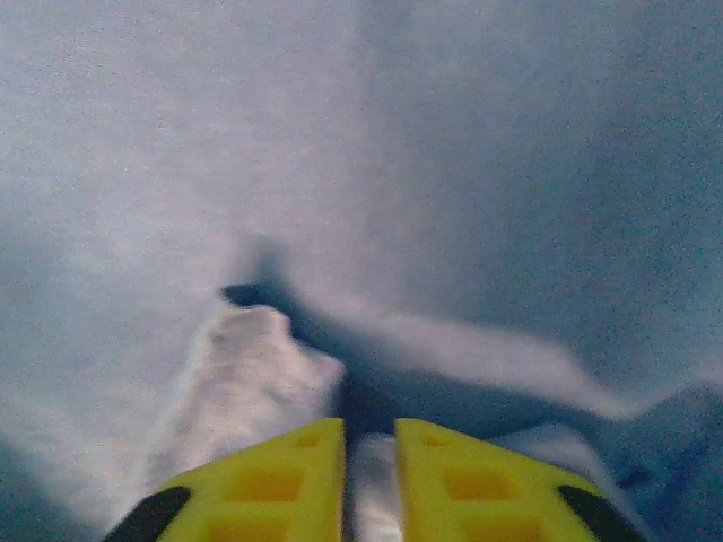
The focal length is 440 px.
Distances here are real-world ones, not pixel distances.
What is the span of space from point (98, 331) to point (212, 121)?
0.083m

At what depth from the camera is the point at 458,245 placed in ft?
0.366

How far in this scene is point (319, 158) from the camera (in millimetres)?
113

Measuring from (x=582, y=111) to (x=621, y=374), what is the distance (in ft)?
0.215

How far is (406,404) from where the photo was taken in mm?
128

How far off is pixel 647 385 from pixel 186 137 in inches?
5.39

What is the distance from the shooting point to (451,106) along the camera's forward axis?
10.2cm

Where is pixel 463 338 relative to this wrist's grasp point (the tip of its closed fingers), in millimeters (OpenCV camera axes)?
(25, -18, 25)

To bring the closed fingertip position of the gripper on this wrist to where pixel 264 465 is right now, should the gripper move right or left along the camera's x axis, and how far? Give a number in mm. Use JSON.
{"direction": "left", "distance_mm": 17}

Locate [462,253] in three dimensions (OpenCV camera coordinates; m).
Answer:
(0.025, -0.006, 0.112)

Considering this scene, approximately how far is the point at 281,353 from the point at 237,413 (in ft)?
0.086

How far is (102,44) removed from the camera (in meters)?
0.117

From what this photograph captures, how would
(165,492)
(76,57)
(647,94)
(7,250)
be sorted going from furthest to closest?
(7,250) > (76,57) > (647,94) > (165,492)

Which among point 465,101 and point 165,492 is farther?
point 465,101

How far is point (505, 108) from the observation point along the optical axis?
0.100 meters

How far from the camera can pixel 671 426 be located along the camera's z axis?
4.42 inches

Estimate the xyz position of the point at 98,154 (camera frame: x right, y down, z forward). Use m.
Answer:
(-0.077, -0.035, 0.127)

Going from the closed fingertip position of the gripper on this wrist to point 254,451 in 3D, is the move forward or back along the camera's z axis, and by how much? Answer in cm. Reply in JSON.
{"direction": "back", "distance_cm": 1.8}

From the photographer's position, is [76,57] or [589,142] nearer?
[589,142]

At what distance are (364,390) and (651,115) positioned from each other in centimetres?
9.8

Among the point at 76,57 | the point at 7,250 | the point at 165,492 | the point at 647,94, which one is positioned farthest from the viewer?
the point at 7,250

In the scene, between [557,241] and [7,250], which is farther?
[7,250]

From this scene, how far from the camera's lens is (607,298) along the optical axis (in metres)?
0.107

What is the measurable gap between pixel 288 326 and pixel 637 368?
3.67 inches

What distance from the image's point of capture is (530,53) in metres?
0.095

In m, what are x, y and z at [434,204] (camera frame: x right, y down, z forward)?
(0.018, -0.018, 0.110)

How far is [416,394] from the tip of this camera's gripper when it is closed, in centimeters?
3.6
